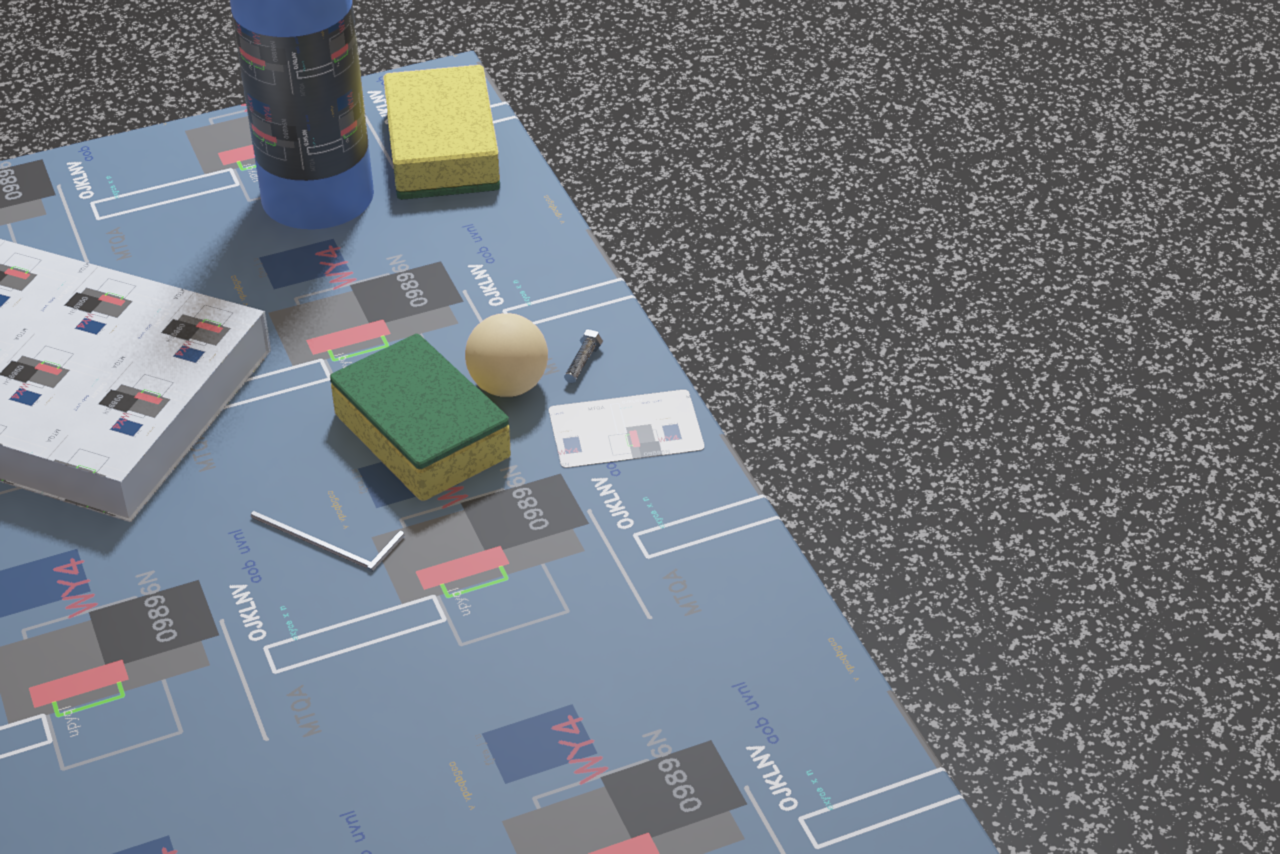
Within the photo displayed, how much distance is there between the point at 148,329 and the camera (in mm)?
1349

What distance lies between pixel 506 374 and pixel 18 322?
1.000ft

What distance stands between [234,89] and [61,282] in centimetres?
139.1

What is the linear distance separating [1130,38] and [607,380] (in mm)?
1634

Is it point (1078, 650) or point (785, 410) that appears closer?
point (1078, 650)

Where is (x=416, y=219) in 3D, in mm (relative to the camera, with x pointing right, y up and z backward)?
(-149, 139, -1481)

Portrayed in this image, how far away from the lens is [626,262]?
247.1cm

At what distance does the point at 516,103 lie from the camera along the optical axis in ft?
8.860

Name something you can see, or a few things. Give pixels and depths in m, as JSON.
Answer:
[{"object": "sponge", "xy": [441, 132], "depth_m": 1.499}, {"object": "card", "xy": [625, 428], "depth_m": 1.327}]

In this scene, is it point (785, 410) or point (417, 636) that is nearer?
point (417, 636)

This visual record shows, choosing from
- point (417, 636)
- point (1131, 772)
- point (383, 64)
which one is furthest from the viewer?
point (383, 64)

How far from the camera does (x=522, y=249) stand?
1.456 m

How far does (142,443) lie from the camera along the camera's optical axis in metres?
1.275

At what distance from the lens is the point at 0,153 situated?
263.5 cm

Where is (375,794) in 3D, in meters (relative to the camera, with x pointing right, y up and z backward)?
(-0.135, -0.187, -1.129)

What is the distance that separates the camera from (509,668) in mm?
1190

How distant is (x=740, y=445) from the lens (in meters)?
2.251

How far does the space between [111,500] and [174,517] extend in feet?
0.121
